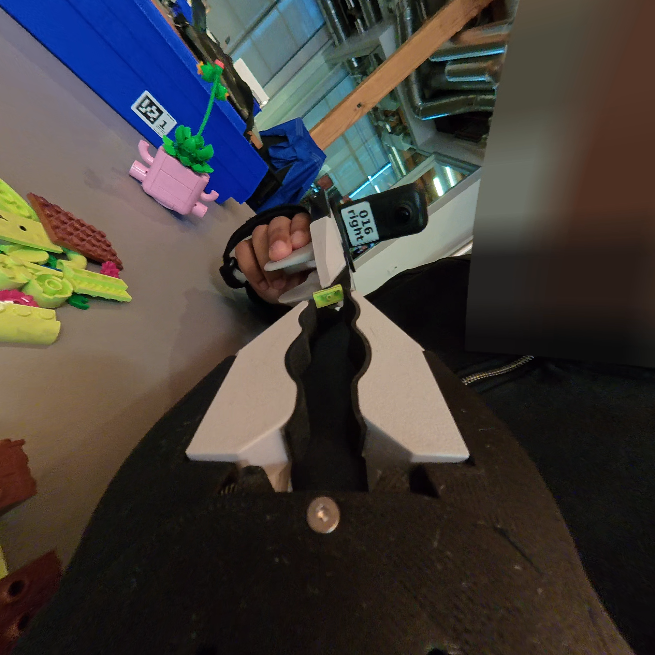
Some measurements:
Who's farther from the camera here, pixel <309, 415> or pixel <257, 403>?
Pixel <309, 415>

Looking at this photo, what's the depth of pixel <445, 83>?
288.8 cm

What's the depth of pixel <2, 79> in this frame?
20.6 cm

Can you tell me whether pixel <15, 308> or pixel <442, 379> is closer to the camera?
Pixel <442, 379>

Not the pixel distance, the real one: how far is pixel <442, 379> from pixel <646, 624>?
17.1 cm

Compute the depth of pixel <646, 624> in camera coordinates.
12.8 cm

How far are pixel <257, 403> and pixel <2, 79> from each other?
33.2 cm

